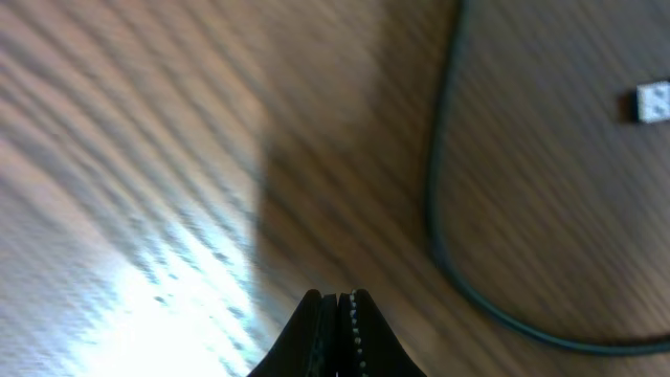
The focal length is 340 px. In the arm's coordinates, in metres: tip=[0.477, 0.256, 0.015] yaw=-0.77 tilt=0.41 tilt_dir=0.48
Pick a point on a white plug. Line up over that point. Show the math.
White plug: pixel (652, 92)
Spot straight below the gripper: (325, 283)
Error right in the picture ≈ 0.117 m
Error up in the picture ≈ 0.069 m
Picture right, in the arm's axes = (cos(yaw), sin(yaw)) = (cos(-0.77), sin(-0.77)) = (0.718, -0.696)
Picture up, in the arm's axes = (-sin(yaw), cos(yaw)) = (0.696, 0.718)
Move = error right × picture right + error up × picture up = 0.117 × (0.718, -0.696) + 0.069 × (0.696, 0.718) = (0.132, -0.032) m
Goal = tip + move = (0.477, 0.256) + (0.132, -0.032) = (0.609, 0.224) m
Length of the move = √(0.132² + (-0.032)²) = 0.136 m
Lined up already (within 0.02 m)? 0.136 ≥ 0.02, so no
